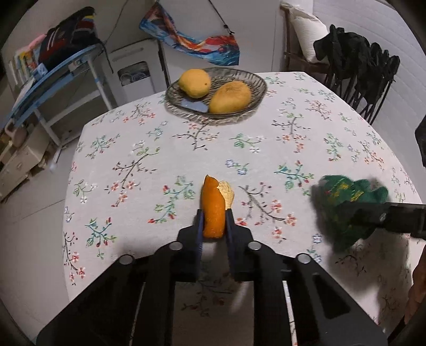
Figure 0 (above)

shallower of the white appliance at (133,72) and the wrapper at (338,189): the wrapper
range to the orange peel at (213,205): 11.5 cm
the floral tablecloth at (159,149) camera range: 17.5 cm
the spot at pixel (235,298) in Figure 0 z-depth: 9.1 cm
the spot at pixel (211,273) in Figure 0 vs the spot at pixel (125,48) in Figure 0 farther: the spot at pixel (125,48) in Figure 0
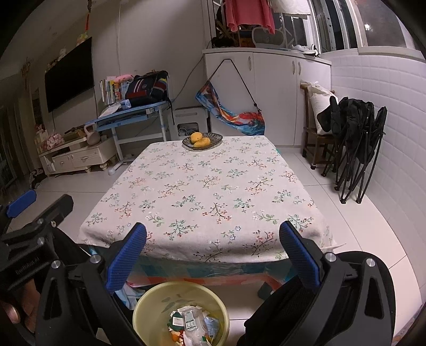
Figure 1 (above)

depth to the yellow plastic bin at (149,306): 29.7 cm
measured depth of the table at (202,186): 37.4 cm
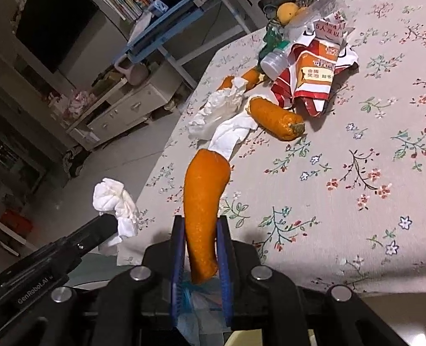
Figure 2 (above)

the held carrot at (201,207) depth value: 11.7 cm
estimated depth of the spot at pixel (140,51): 132.0 cm
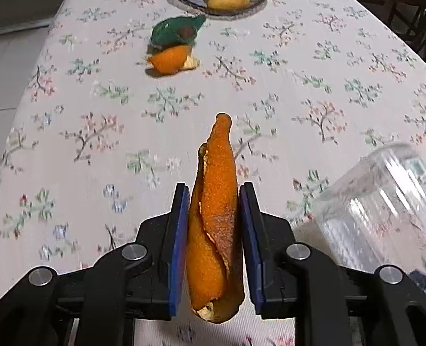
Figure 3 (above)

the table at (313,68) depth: 31.1 cm
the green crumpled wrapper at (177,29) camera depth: 28.4 cm
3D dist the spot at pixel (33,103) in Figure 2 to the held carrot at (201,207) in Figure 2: 410.3 cm
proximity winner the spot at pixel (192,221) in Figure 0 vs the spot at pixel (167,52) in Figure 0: the spot at pixel (192,221) in Figure 0
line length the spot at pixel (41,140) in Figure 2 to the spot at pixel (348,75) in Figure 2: 468.6 cm
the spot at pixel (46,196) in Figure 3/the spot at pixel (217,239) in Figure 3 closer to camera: the spot at pixel (217,239) in Figure 3
